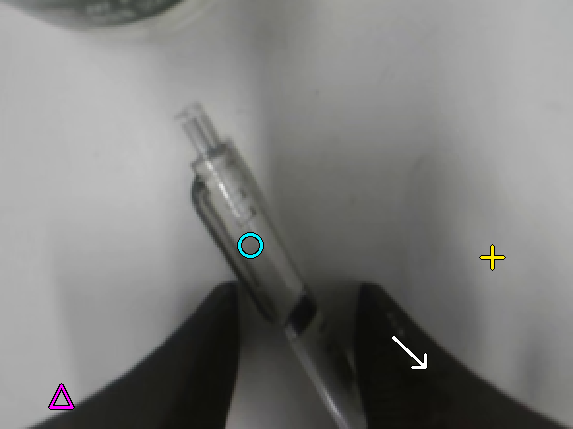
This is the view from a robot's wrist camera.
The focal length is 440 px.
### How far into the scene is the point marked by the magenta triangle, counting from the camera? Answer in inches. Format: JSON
{"estimate_in": 5}

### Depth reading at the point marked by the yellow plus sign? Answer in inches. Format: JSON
{"estimate_in": 4}

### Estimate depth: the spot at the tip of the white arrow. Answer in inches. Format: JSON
{"estimate_in": 3}

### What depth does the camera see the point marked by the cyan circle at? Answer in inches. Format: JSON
{"estimate_in": 4}

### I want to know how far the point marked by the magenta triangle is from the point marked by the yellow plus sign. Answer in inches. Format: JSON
{"estimate_in": 5}

